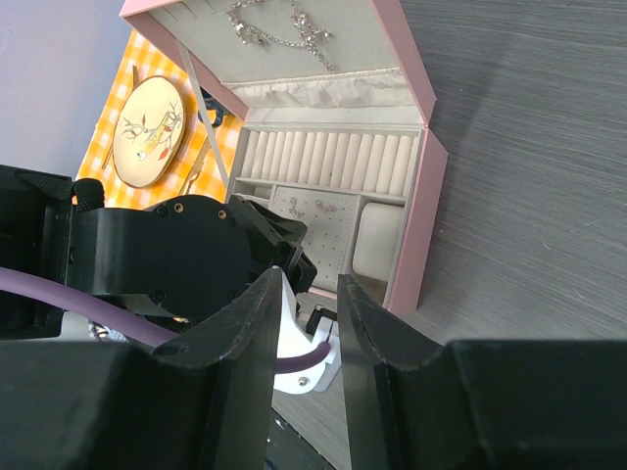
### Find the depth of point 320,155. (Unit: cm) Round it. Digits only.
41

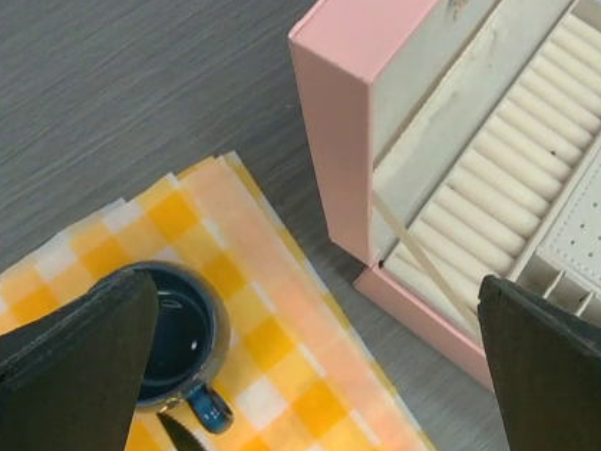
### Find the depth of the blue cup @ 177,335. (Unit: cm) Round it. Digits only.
36

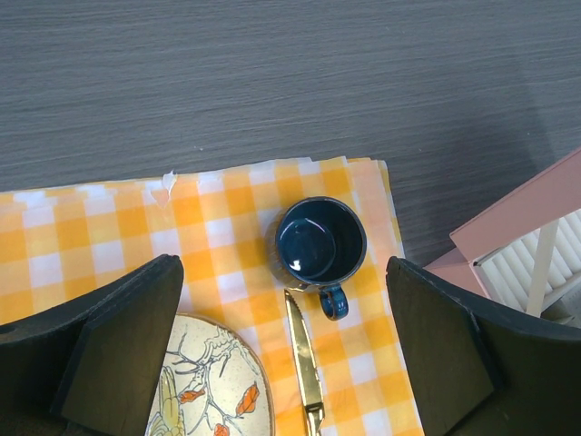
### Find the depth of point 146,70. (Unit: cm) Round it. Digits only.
36

